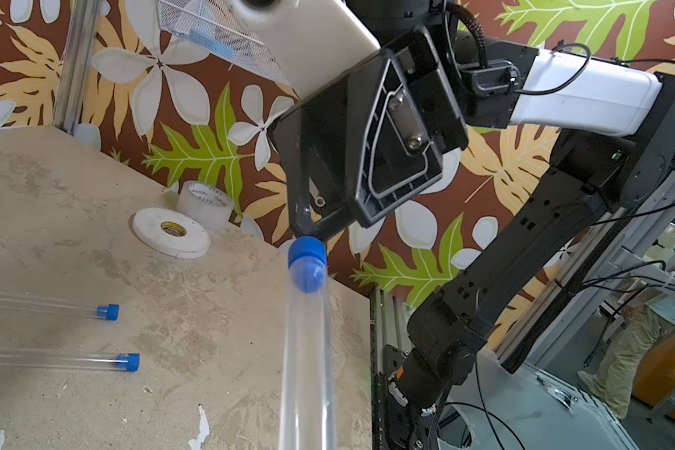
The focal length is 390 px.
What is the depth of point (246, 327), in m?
0.536
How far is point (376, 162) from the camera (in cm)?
20.3
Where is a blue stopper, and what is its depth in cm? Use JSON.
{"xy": [127, 361], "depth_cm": 38.5}
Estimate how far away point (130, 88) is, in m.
0.788
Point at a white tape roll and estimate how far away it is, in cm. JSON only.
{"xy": [205, 203], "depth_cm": 68.5}
